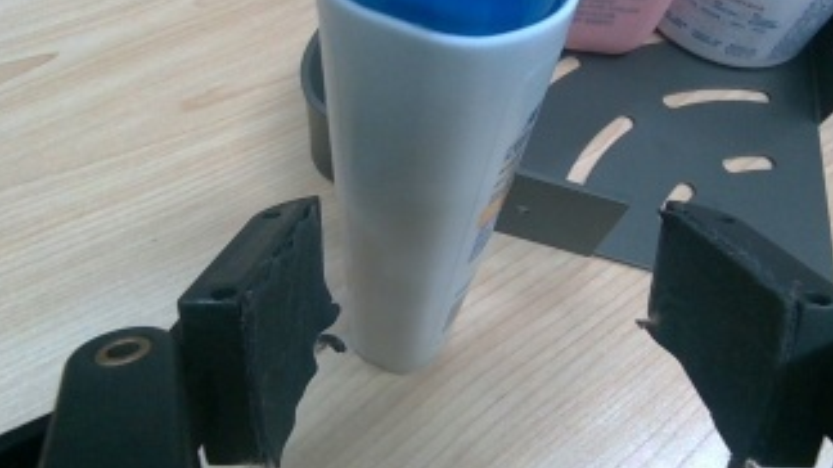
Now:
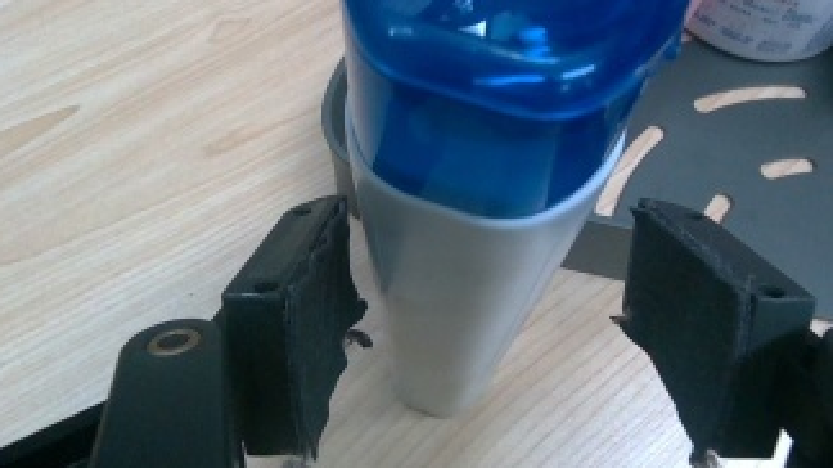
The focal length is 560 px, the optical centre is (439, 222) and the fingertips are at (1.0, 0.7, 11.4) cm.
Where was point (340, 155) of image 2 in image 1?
[319, 110]
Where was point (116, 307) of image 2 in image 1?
[77, 246]
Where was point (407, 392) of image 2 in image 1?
[365, 347]
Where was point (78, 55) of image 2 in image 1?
[62, 5]
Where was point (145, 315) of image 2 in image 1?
[106, 256]
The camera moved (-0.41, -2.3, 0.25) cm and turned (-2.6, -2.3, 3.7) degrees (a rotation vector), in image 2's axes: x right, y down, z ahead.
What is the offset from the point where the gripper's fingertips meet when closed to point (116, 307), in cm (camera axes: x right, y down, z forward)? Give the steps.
Match in image 1: (77, 246)
Lens distortion: small
Corrected for the turn = (77, 246) rotated by (2.6, 2.3, -3.7) degrees = (110, 242)
Disparity in y = 242 - 307 = -65 px
Pixels from centre = 242 - 222 = 20 px
Depth = (focal length · move down - pixels from centre · move ahead) / disparity = (560 · (-2.3) - 20 · 0.25) / (-65) = (-1288 - 5) / (-65) = -1293 / (-65) = 19.9 cm
Right of the camera = (x - centre x) · depth / focal length = (116 - 439) · 19.9 / 560 = -11.5 cm
Down from the camera = (y - centre y) · depth / focal length = (307 - 222) · 19.9 / 560 = 3.0 cm
Offset = (right, down, depth) - fingertips = (-11.5, 3.0, 19.9) - (1.0, 0.7, 11.4) = (-12.5, 2.3, 8.5) cm
If I closed now, would that point be between the fingertips? no
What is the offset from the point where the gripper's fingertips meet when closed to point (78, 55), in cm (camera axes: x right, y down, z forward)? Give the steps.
Match in image 1: (62, 5)
Lens distortion: small
Corrected for the turn = (62, 5) rotated by (2.6, 2.3, -3.7) degrees = (74, 6)
Disparity in y = 6 - 55 = -49 px
Pixels from centre = 6 - 222 = -216 px
Depth = (focal length · move down - pixels from centre · move ahead) / disparity = (560 · (-2.3) - (-216) · 0.25) / (-49) = (-1288 - (-54)) / (-49) = -1234 / (-49) = 25.2 cm
Right of the camera ≈ -16.4 cm
Down from the camera ≈ -7.6 cm
Offset = (right, down, depth) - fingertips = (-16.4, -7.6, 25.2) - (1.0, 0.7, 11.4) = (-17.4, -8.3, 13.8) cm
If I closed now, would that point be between the fingertips? no
